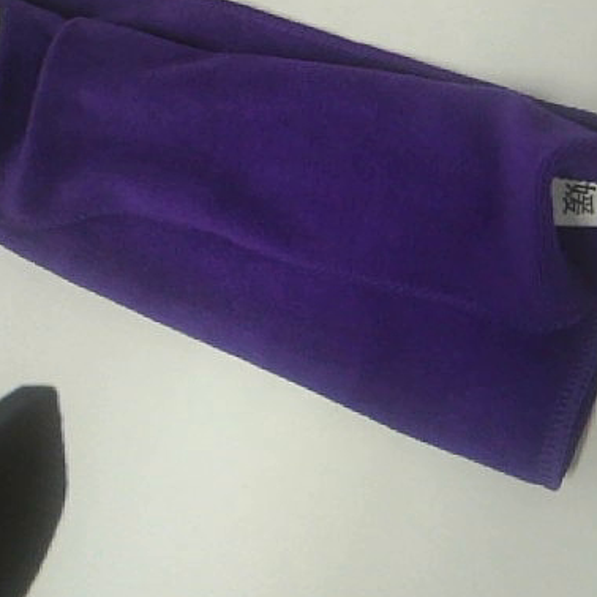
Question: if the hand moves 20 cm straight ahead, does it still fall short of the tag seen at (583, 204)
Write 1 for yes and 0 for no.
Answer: 0

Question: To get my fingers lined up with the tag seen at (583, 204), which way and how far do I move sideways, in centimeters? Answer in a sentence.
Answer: Laterally, the tag seen at (583, 204) lies away from the gripper tips by 8.1 cm right.

